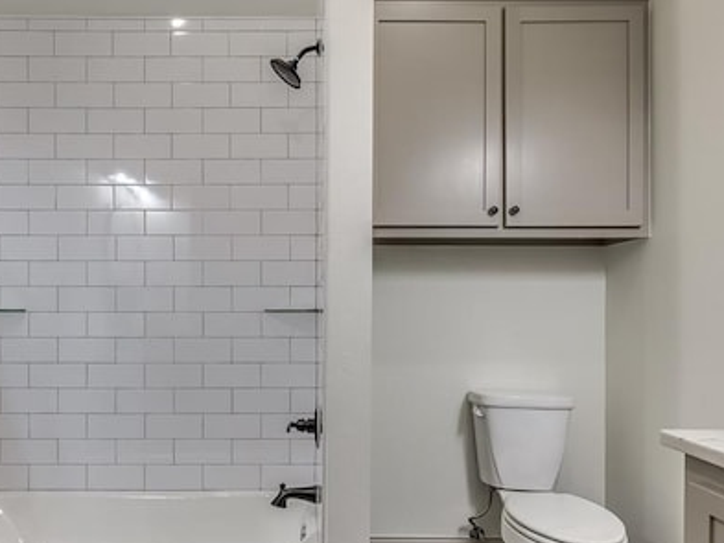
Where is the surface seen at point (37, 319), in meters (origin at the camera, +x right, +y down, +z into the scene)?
(-1.38, 0.20, 2.42)

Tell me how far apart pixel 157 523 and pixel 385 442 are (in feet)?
3.38

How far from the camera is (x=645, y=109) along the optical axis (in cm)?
243

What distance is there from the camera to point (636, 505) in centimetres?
242

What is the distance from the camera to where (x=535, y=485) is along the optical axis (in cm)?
243

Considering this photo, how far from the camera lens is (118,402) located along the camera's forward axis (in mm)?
2446

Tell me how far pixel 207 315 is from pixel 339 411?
1130mm

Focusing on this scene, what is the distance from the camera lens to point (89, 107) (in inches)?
98.4

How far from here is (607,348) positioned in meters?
2.72

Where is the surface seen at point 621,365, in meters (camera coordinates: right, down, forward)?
(1.06, 0.40, 2.59)

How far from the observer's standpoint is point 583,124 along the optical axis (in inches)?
95.1

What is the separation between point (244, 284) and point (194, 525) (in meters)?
1.03

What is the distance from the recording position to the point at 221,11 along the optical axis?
2555 mm

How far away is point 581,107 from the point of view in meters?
2.42

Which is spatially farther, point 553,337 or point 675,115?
point 553,337

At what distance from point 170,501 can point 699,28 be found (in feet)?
8.48

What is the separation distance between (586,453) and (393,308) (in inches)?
41.7

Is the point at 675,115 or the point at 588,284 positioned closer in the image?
the point at 675,115

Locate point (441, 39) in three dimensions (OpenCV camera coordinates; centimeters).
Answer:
(28, -86, 238)

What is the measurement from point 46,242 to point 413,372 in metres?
1.67
